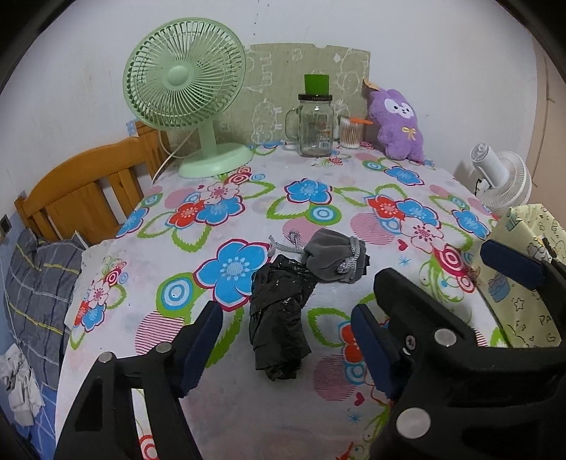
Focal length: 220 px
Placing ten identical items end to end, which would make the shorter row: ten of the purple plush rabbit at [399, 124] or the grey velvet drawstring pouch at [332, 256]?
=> The grey velvet drawstring pouch
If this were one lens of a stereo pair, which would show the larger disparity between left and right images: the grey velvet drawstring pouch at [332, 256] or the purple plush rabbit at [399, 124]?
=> The grey velvet drawstring pouch
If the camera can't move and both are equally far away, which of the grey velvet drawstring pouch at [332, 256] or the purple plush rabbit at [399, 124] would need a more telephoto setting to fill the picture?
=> The grey velvet drawstring pouch
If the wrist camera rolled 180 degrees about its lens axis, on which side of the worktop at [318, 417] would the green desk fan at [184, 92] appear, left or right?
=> Right
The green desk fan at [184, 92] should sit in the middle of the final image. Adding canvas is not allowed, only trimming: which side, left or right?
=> Right
